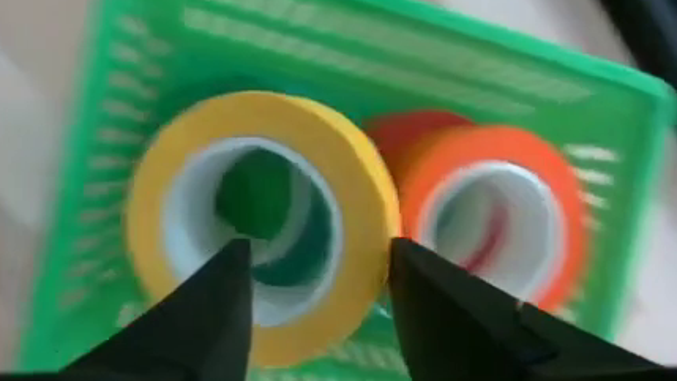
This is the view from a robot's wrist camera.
- is the orange roll at column 499, row 214 too far away for the fingertips if they can only reach 10 cm?
A. No
B. Yes
- A. No
- From the yellow tape roll at column 261, row 220 to the orange roll at column 499, row 214: what is the 3D move in camera-relative left/right, up/down and forward/back?
A. left by 7 cm, up by 0 cm, back by 0 cm
B. right by 7 cm, up by 0 cm, back by 0 cm
- B. right by 7 cm, up by 0 cm, back by 0 cm
